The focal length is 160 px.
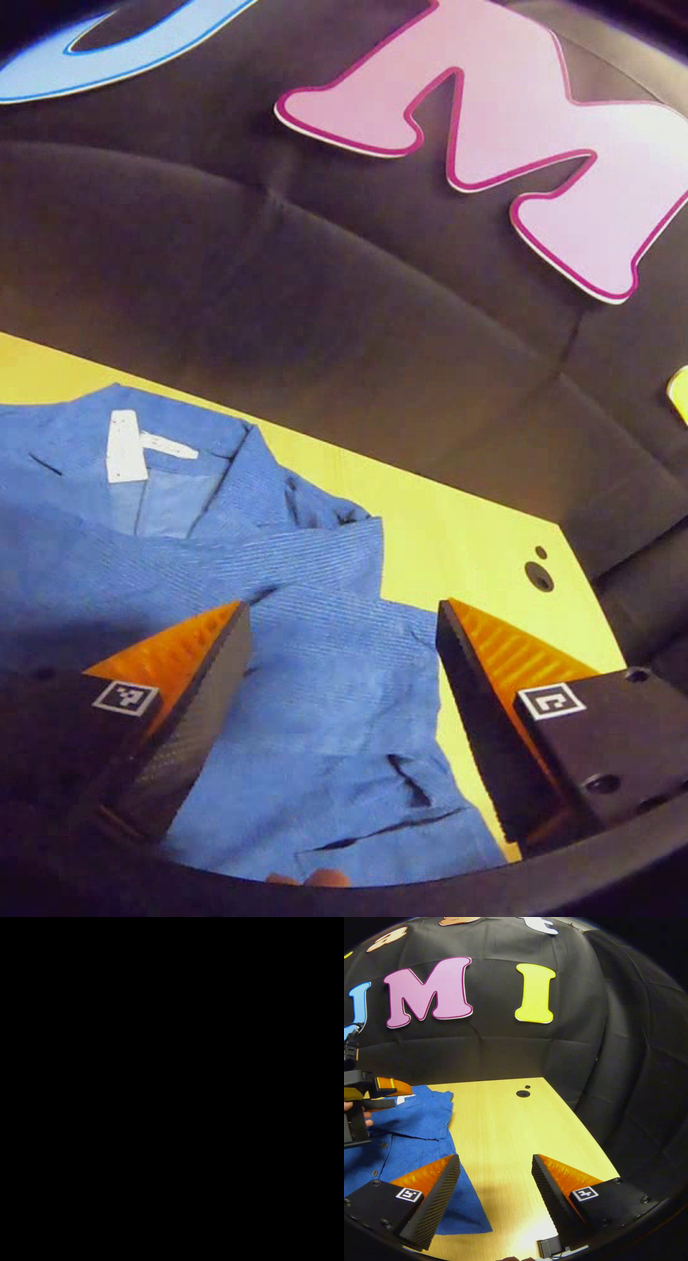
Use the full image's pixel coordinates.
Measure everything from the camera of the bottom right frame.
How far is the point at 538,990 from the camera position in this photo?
1.625ft

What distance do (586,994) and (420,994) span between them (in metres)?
0.718

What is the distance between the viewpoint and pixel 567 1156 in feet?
1.034

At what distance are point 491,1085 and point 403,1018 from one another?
0.491 m

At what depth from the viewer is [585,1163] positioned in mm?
292

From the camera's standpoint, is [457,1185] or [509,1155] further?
[509,1155]

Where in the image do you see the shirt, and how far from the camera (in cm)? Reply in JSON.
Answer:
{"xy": [409, 1142], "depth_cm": 30.7}

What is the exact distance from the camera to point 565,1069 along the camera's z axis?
0.738 m

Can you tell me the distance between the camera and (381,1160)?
22.3 centimetres

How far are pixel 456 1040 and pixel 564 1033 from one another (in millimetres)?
459

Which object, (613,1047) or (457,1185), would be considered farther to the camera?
(613,1047)

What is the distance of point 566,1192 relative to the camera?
0.251 ft

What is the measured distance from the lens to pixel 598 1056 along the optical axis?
72.6cm

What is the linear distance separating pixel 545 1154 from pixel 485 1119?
0.209 m

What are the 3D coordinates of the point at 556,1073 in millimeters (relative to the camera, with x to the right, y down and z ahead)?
(202, -87, 740)

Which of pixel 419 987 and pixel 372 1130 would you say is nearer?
pixel 372 1130

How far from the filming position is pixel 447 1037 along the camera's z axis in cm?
51.9

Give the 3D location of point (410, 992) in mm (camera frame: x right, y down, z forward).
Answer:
(-371, -424, 358)

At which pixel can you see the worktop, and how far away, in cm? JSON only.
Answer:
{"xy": [510, 1132], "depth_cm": 39.3}
